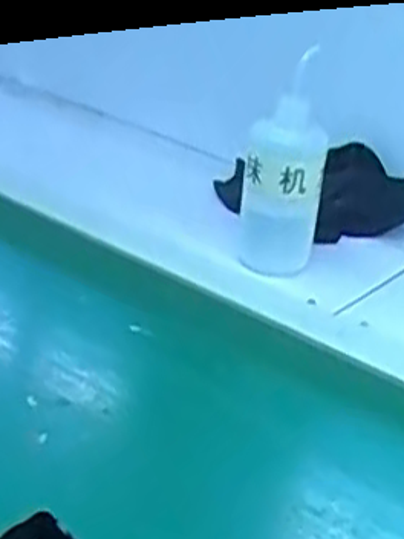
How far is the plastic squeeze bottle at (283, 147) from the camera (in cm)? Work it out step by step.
Edge pixels: (311, 47), (273, 276)
Real size ≈ 23.5 cm
Size in the image = √((311 - 273)² + (276 - 47)²) = 232 px
Focal length ≈ 880 px
Distance from the camera = focal length · real size / size in the image = 880 · 23.5 / 232 = 89.1 cm
